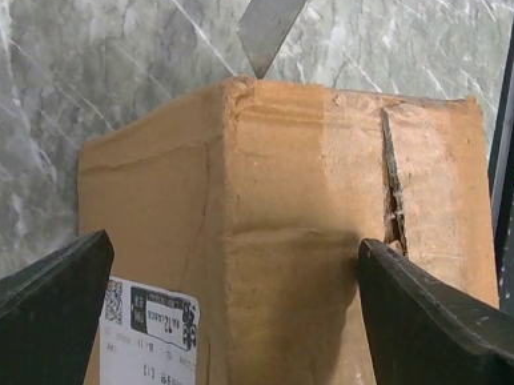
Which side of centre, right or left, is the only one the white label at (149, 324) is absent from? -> right
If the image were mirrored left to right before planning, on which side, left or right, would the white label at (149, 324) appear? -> right
